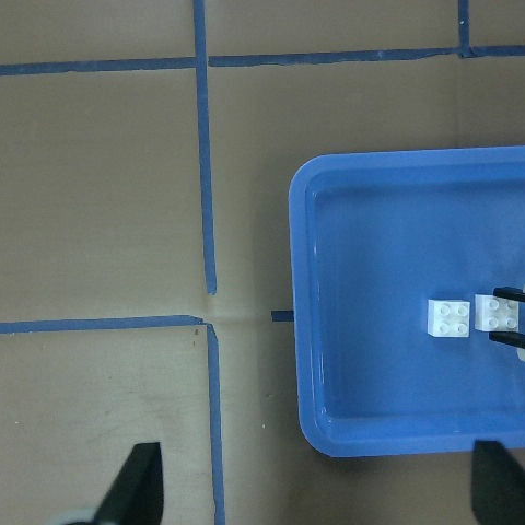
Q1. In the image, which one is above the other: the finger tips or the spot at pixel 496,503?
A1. the finger tips

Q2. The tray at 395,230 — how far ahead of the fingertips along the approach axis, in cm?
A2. around 32.0 cm

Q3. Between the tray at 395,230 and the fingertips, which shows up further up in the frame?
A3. the tray at 395,230

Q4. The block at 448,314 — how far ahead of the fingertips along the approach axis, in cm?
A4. around 29.3 cm

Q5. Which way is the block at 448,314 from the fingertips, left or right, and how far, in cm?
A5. right by 13.8 cm

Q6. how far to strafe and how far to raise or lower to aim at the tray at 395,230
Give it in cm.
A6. right by 9.5 cm and up by 5.6 cm

